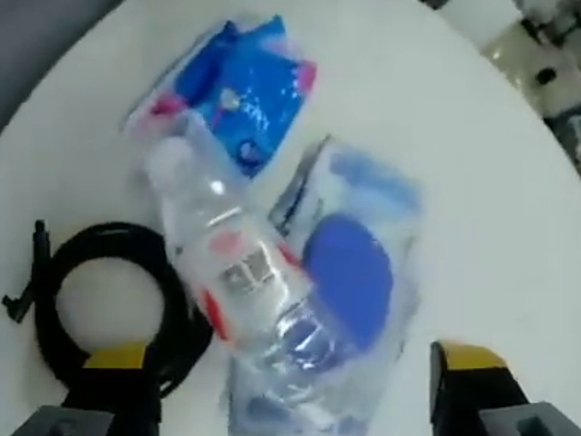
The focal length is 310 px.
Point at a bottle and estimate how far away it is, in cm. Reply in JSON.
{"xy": [248, 283], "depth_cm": 13.2}
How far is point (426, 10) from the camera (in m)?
0.447
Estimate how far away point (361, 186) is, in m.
0.231
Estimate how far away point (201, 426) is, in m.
0.153
